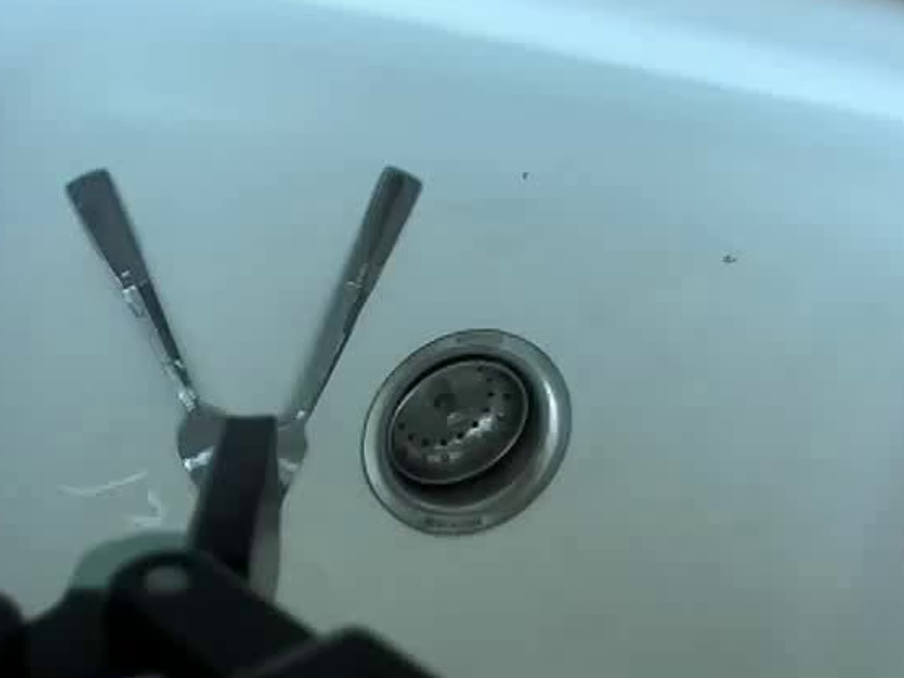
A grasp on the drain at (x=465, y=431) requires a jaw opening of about 4 inches.
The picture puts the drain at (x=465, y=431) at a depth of 25 inches.
